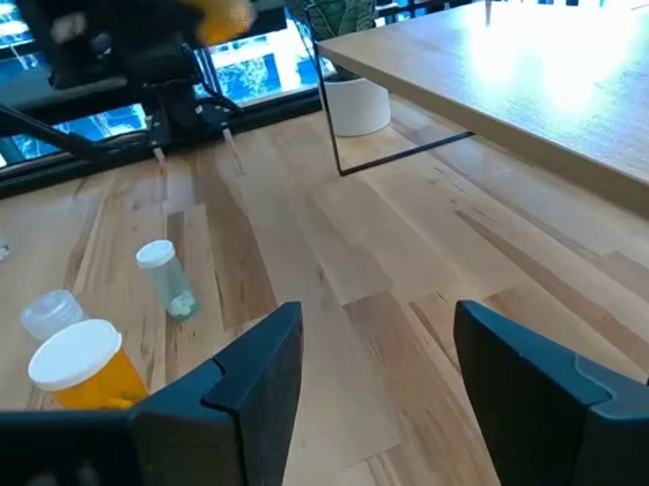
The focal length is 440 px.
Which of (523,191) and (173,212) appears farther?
(173,212)

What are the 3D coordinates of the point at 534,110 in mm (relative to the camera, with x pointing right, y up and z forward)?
(93, 59, 190)

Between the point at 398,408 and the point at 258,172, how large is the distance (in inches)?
15.36

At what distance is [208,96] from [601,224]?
0.60 m

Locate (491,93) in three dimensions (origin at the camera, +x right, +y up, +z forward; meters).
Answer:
(0.084, 0.075, 0.217)

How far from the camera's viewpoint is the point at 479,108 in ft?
0.67

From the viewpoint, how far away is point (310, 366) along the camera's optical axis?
0.28 m

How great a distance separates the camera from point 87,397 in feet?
0.77

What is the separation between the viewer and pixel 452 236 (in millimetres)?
367

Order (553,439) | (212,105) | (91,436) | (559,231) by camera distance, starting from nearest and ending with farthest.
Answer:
(91,436) < (553,439) < (559,231) < (212,105)

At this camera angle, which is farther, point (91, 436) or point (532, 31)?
point (532, 31)

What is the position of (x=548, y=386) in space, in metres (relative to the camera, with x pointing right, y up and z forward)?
(0.034, -0.022, 0.065)

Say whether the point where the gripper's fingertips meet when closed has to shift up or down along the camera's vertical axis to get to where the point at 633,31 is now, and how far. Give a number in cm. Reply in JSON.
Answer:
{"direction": "up", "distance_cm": 15.0}

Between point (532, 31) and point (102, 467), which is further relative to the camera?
point (532, 31)

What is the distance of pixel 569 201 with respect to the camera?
0.38 meters

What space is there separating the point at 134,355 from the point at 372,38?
33.2cm

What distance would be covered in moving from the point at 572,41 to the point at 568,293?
0.16 metres

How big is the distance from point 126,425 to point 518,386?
0.209ft

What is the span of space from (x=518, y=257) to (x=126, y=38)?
0.33 metres

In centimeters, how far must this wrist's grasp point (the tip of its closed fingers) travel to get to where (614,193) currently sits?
9.5

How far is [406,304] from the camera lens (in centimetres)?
31.4

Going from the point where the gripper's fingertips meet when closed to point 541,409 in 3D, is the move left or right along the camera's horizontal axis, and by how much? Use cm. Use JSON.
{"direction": "right", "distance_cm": 1.9}

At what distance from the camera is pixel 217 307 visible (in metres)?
0.35

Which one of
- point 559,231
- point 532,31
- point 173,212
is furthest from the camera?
point 173,212

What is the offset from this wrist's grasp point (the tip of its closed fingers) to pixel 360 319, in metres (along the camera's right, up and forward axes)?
(0.011, -0.035, 0.203)

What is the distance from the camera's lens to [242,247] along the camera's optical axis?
420mm

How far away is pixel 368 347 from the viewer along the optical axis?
28.8 cm
